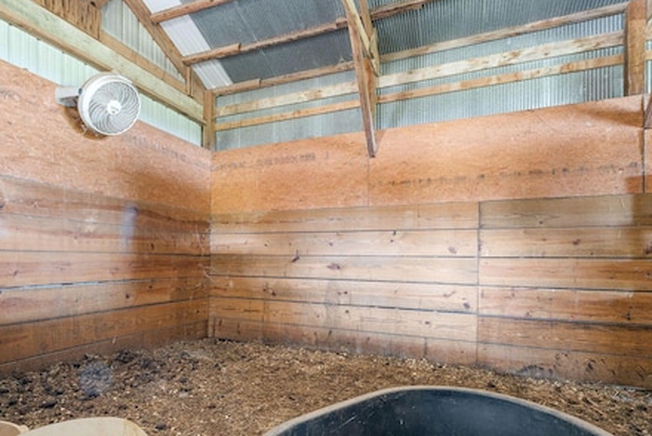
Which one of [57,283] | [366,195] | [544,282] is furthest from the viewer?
[366,195]

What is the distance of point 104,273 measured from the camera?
7.29 feet

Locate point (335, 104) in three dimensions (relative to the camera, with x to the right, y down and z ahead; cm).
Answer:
(5, -89, 313)

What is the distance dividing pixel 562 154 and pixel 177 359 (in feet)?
8.86

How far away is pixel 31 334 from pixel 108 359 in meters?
0.45

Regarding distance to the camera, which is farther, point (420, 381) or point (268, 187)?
point (268, 187)

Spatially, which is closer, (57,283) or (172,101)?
(57,283)

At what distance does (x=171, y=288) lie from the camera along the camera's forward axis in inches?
108

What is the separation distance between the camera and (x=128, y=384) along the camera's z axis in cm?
181

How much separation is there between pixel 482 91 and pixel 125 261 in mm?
2709

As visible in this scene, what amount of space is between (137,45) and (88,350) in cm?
219

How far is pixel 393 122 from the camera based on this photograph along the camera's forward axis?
3.01m

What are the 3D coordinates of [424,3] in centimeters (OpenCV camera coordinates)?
(62, -139, 271)

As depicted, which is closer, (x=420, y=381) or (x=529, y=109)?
(x=420, y=381)

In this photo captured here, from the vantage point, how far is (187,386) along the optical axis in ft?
6.12

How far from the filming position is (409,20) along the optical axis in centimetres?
284

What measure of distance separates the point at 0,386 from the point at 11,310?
37cm

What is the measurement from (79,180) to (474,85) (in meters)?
2.67

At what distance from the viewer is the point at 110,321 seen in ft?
7.31

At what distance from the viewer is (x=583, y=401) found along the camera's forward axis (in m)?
1.94

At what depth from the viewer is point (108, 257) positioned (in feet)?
7.44

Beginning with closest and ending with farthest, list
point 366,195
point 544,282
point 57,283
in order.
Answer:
point 57,283, point 544,282, point 366,195

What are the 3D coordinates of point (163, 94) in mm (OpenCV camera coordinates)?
(-1289, -958, 2931)
